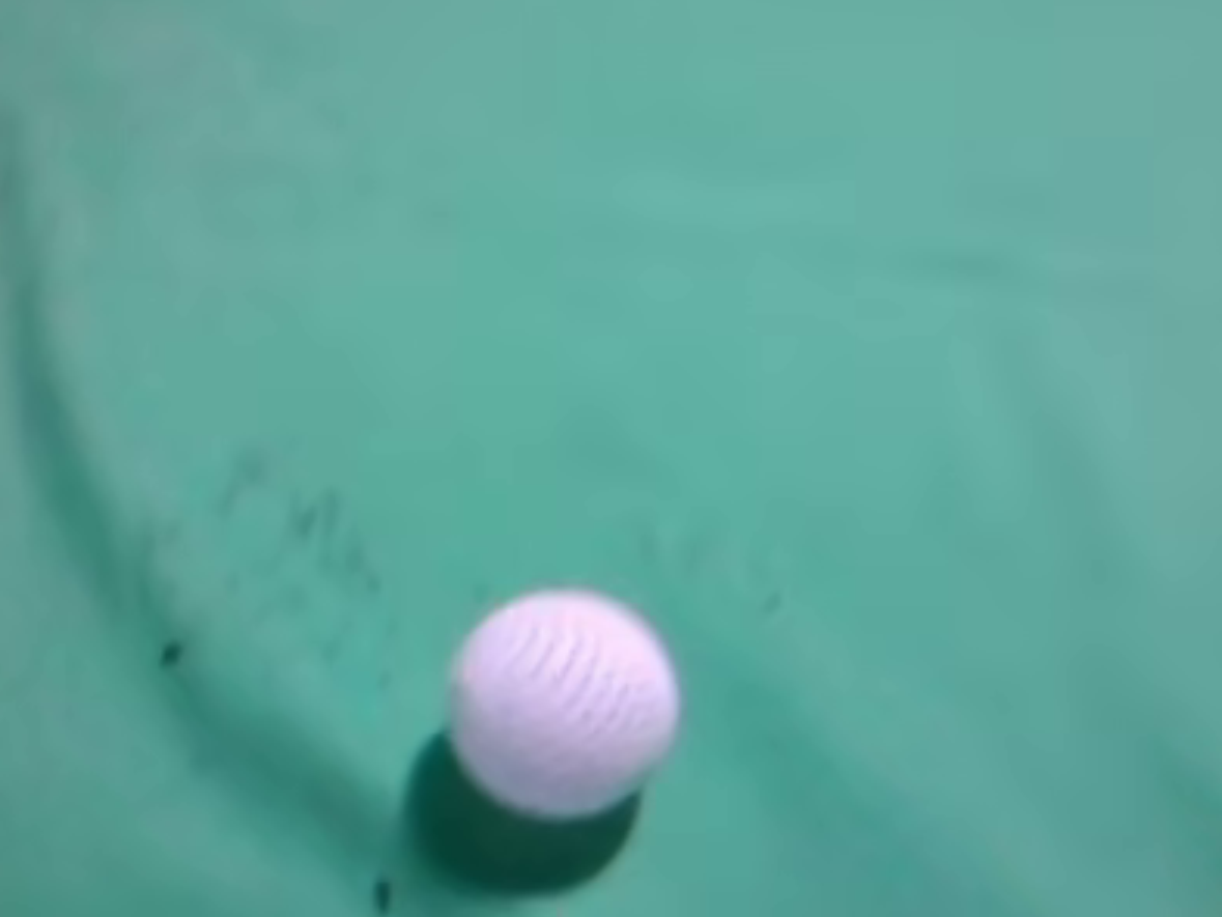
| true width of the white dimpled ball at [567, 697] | 3.8cm. |
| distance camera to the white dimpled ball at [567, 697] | 24.5cm. |
